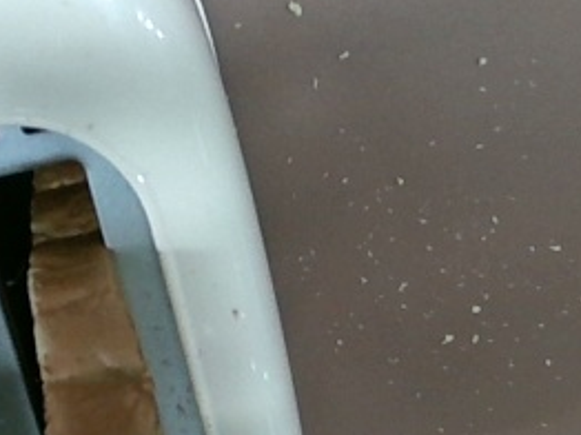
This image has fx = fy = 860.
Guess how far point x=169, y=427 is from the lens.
Roughly 0.195 m.
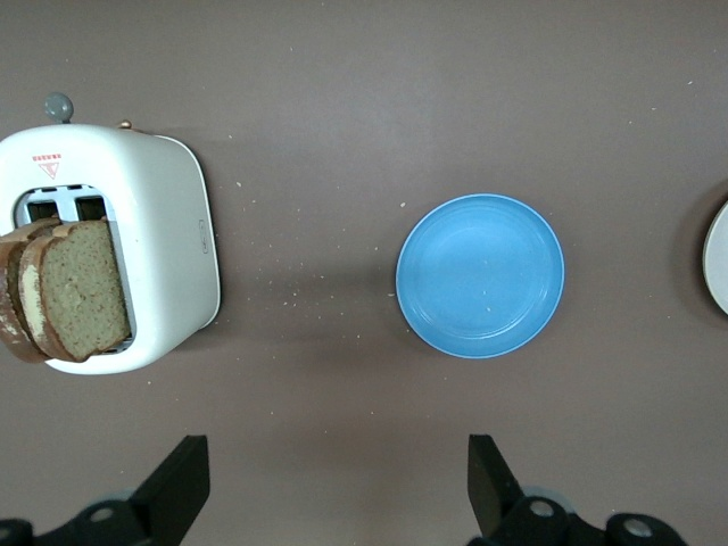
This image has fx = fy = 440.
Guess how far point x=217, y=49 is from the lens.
Roughly 0.492 m.
